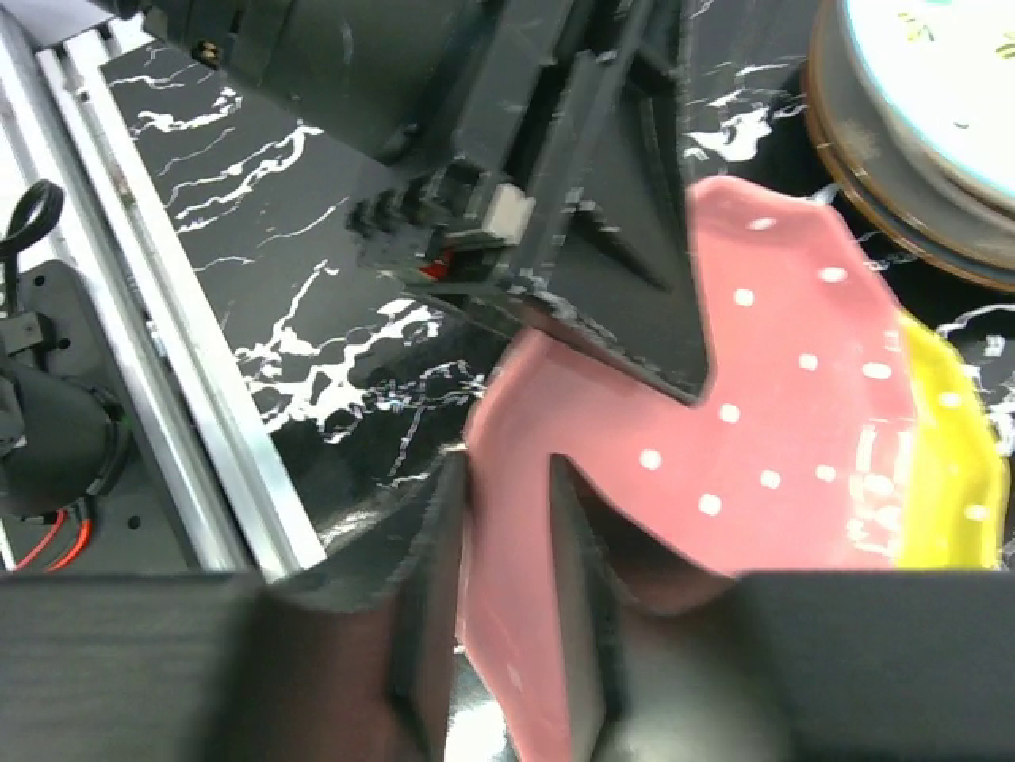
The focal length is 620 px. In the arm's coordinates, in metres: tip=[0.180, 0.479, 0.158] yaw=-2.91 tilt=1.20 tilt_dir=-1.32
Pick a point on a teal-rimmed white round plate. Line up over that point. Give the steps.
Teal-rimmed white round plate: pixel (936, 59)
Where the gripper would land: (509, 479)
Error right in the image ≈ 0.178 m
Error up in the image ≈ 0.184 m
Image right, in the arm's axes = (cos(yaw), sin(yaw)) = (cos(-2.91), sin(-2.91)) = (-0.973, -0.230)
Image up, in the arm's axes = (-sin(yaw), cos(yaw)) = (0.230, -0.973)
Move = error right × image right + error up × image up = 0.178 × (-0.973, -0.230) + 0.184 × (0.230, -0.973) = (-0.131, -0.220) m
Target = tip + move = (0.180, 0.479) + (-0.131, -0.220) = (0.049, 0.259) m
Length of the move = √((-0.131)² + (-0.220)²) = 0.256 m
Lined up already (within 0.02 m)? 0.256 ≥ 0.02, so no
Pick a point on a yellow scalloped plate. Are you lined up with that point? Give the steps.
Yellow scalloped plate: pixel (957, 496)
Where the gripper would land: (509, 479)
Error right in the image ≈ 0.186 m
Error up in the image ≈ 0.010 m (as if seen from straight overhead; perspective puts the point's pixel below the landing spot)
Image right, in the arm's axes = (cos(yaw), sin(yaw)) = (cos(-2.91), sin(-2.91)) = (-0.973, -0.230)
Image up, in the arm's axes = (-sin(yaw), cos(yaw)) = (0.230, -0.973)
Move = error right × image right + error up × image up = 0.186 × (-0.973, -0.230) + 0.010 × (0.230, -0.973) = (-0.179, -0.053) m
Target = tip + move = (0.180, 0.479) + (-0.179, -0.053) = (0.001, 0.426) m
Length of the move = √((-0.179)² + (-0.053)²) = 0.187 m
Lined up (within 0.02 m)? 0.187 ≥ 0.02, so no
